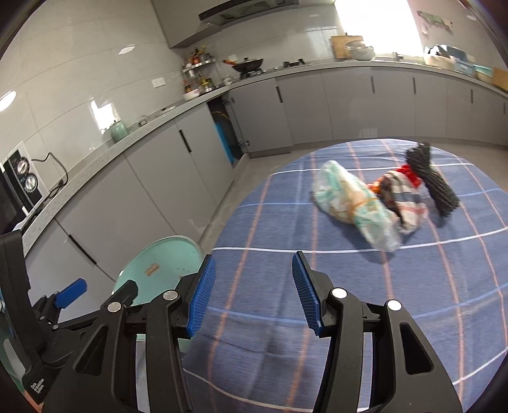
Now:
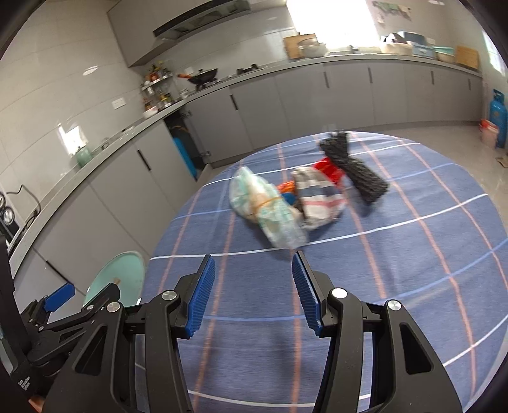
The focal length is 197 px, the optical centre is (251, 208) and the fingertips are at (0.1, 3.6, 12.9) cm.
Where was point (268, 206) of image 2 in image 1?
[366, 206]
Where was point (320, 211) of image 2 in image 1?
[412, 217]
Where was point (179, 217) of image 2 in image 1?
[248, 204]
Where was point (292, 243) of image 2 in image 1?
[393, 246]
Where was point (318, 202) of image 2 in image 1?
[410, 208]
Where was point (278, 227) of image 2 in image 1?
[380, 228]
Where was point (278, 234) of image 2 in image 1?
[378, 235]
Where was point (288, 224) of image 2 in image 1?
[388, 226]
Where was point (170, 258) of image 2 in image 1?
[244, 251]
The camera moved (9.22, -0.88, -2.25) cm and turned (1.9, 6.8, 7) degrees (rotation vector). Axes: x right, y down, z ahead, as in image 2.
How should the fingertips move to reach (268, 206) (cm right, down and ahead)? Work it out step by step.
In image 1: (366, 206)
Lens distortion: too large to triangulate
Depth by eye ≈ 24.9 cm
Right of the camera = (x - centre x) * depth / focal length = (268 - 251) * 24.9 / 197 = 2.1 cm
Down from the camera = (y - centre y) * depth / focal length = (206 - 208) * 24.9 / 197 = -0.3 cm
Offset = (right, down, depth) - fingertips = (2.1, -0.3, 24.9) - (0.1, 3.6, 12.9) = (2.0, -3.9, 12.0) cm
Between the fingers? no
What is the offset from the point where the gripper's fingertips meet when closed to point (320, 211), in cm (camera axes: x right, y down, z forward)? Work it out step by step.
In image 1: (412, 217)
Lens distortion: too large to triangulate
Depth by eye ≈ 22.4 cm
Right of the camera ≈ 8.3 cm
Down from the camera ≈ 0.3 cm
Offset = (right, down, depth) - fingertips = (8.3, 0.3, 22.4) - (0.1, 3.6, 12.9) = (8.2, -3.3, 9.5) cm
Between the fingers? no
